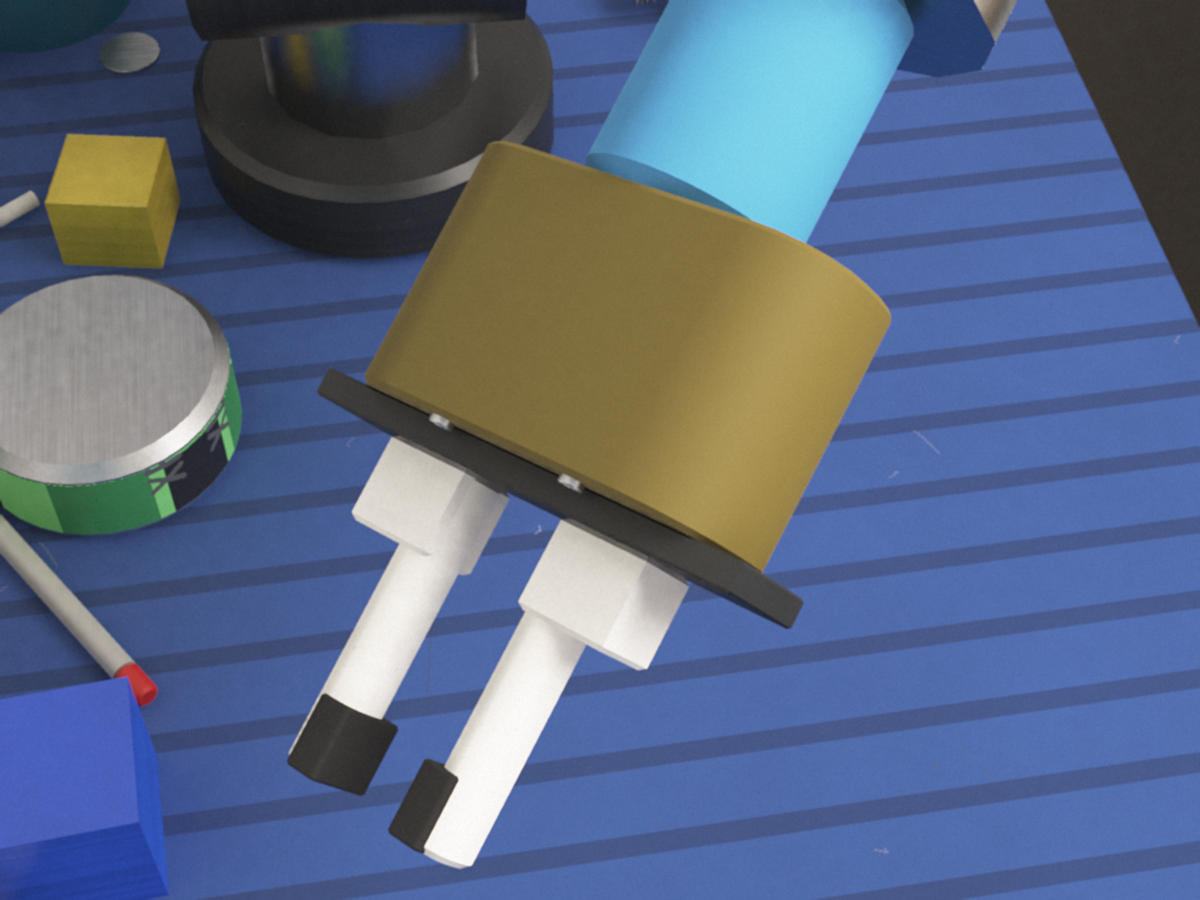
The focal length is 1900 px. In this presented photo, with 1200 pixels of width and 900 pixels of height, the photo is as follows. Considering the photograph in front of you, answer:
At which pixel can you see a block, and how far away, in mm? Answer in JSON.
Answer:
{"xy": [113, 201], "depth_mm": 638}

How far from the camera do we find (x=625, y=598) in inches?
12.99

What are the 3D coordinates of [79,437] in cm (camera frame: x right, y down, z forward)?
(-15.7, -0.4, 57.2)

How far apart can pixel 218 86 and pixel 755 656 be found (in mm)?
281

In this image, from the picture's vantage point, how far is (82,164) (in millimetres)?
649

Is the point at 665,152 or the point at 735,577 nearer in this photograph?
the point at 735,577

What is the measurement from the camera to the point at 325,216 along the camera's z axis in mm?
646

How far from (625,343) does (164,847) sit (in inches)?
10.45

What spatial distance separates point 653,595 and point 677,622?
0.24 meters

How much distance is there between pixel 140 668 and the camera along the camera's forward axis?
0.56 metres

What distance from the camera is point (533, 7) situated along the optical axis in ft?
2.46

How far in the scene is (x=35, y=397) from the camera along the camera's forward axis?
0.58m

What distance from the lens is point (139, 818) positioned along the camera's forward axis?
487 mm

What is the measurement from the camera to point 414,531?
0.36 m

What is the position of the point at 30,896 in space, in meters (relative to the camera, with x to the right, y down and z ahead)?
(-0.151, 0.118, 0.503)

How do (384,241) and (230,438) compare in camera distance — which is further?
(384,241)

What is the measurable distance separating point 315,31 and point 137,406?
137mm

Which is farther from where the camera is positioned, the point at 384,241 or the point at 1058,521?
the point at 384,241
